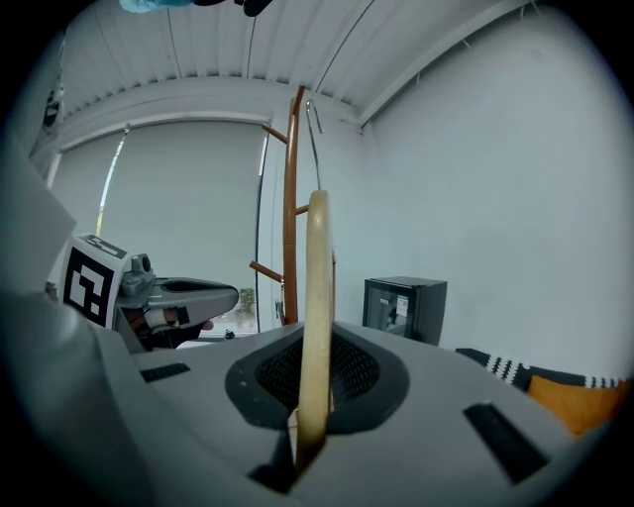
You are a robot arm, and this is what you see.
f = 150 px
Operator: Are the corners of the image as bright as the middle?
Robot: No, the corners are dark, with a black rounded edge around the view.
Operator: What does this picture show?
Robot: A wide-angle view from a grey gripper shows a wooden hanger up close, with a coat stand, a covered window, a small black fridge and an orange cushion in a white room behind it.
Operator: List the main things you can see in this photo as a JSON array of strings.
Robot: ["wooden hanger with a metal hook", "wooden coat stand", "small black fridge with a glass door", "orange cushion", "black and white patterned fabric", "black and white square marker", "grey gripper parts", "window with a roller blind", "white wall", "white panelled ceiling"]
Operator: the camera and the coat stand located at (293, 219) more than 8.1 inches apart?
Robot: Yes
